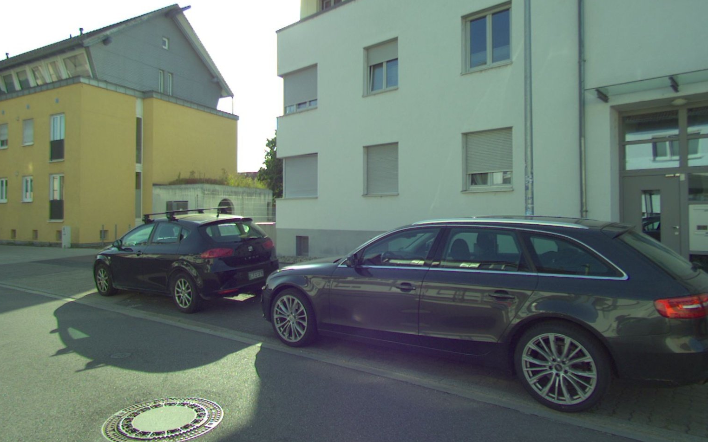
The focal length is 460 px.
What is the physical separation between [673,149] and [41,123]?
81.0 ft

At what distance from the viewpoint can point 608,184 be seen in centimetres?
924

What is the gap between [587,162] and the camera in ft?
30.9

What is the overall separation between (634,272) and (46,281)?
11406 mm

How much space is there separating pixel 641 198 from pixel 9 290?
12.7 metres

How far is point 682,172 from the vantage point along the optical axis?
9.05 meters

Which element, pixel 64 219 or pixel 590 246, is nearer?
pixel 590 246

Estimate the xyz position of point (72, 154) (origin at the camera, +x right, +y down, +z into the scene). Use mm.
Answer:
(-12969, -2968, 20205)

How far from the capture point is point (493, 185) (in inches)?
426

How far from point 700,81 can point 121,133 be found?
72.8ft

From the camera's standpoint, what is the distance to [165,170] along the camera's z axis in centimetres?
2367

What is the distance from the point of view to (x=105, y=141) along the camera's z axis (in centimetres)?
2116

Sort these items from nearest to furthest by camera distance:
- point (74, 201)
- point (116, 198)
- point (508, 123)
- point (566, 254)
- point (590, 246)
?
1. point (590, 246)
2. point (566, 254)
3. point (508, 123)
4. point (74, 201)
5. point (116, 198)

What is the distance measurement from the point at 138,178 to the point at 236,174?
22.2ft

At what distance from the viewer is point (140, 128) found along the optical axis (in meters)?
23.1

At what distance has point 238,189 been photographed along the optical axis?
23727 millimetres

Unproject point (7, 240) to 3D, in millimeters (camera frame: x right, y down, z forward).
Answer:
(-17908, 973, 22562)

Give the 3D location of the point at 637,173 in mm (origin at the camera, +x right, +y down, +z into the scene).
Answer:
(5481, -910, 9507)

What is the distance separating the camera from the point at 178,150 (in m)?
24.5

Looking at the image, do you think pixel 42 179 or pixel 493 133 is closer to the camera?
pixel 493 133

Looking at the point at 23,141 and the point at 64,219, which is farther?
the point at 23,141

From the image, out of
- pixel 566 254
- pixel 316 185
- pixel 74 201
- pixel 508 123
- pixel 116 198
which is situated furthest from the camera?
pixel 116 198

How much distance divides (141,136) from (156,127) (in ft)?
3.08
